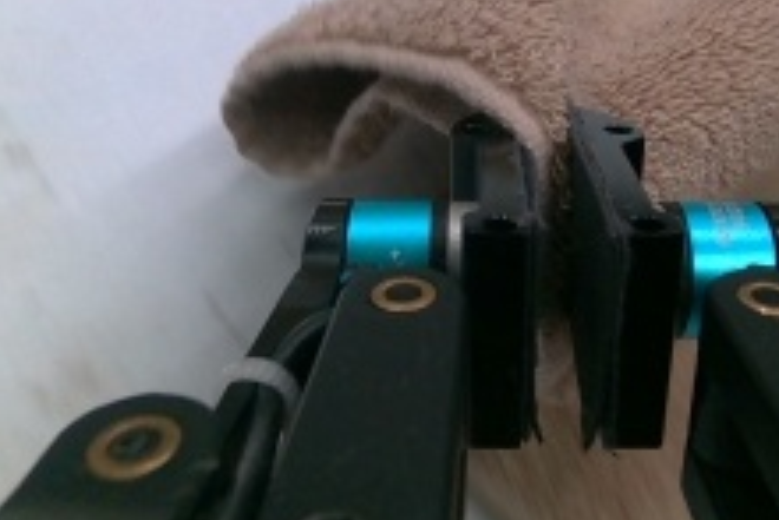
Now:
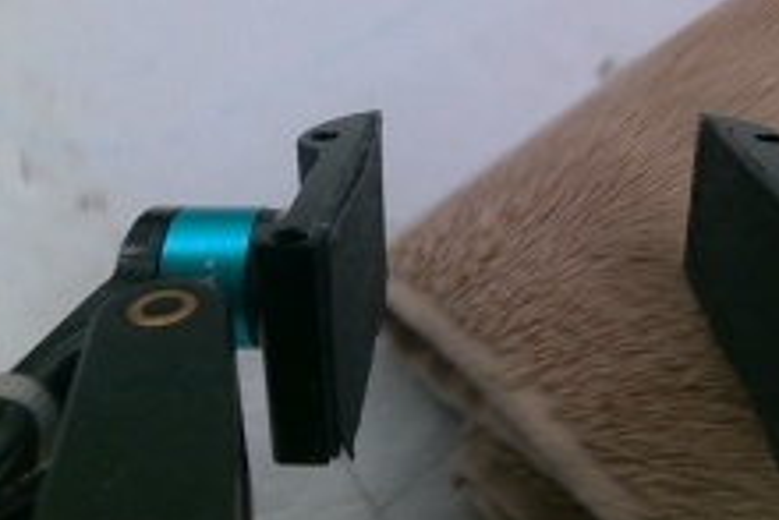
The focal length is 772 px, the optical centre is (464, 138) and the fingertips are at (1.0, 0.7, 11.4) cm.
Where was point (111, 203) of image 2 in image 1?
[35, 151]
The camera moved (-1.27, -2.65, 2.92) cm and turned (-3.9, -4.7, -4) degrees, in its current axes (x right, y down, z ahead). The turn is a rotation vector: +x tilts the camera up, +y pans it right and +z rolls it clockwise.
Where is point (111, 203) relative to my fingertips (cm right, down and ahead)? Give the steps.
Match in image 1: (35, 151)
Lens distortion: small
With the camera's turn undone = (35, 151) rotated by (3.9, 4.7, 4) degrees = (115, 72)
Shift in y = 72 - 203 = -131 px
Pixels from centre = 72 - 138 = -66 px
Depth = (focal length × move down - pixels from centre × move ahead) / shift = (772 × (-2.65) - (-66) × 2.92) / (-131) = (-2045.8 - (-192.72)) / (-131) = -1853.08 / (-131) = 14.1 cm
Right of the camera = (x - centre x) × depth / focal length = (111 - 464) × 14.1 / 772 = -6.4 cm
Down from the camera = (y - centre y) × depth / focal length = (203 - 138) × 14.1 / 772 = 1.2 cm
Offset = (right, down, depth) - fingertips = (-6.4, 1.2, 14.1) - (1.0, 0.7, 11.4) = (-7.4, 0.5, 2.7) cm
If I closed now, would that point be between the fingertips? no
